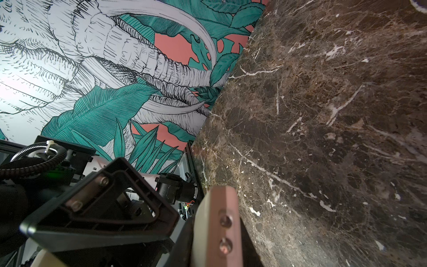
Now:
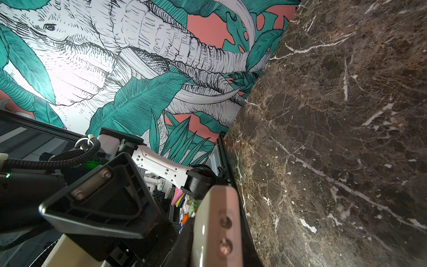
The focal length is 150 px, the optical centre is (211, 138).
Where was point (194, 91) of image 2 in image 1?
[162, 102]
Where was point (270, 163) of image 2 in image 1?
[229, 165]
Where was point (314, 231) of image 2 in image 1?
[258, 214]
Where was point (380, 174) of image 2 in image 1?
[295, 165]
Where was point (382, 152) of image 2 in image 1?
[296, 150]
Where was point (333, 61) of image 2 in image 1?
[270, 84]
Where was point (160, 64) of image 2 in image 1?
[127, 75]
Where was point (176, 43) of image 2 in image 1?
[143, 57]
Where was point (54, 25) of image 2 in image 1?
[1, 27]
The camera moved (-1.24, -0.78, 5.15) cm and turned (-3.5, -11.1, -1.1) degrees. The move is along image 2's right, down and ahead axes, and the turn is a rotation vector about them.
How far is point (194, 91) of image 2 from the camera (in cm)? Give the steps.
Same point in image 1: (162, 102)
Lens distortion: small
Corrected for the turn = (162, 102) rotated by (3.5, 11.1, 1.1) degrees = (193, 93)
Disparity in y = 93 - 91 = 2 px, too small to triangulate
Depth ~ 65.2 cm
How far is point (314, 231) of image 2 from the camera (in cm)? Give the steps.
Same point in image 1: (258, 214)
Lens distortion: small, but non-square pixels can throw off triangulation
Depth ~ 23.7 cm
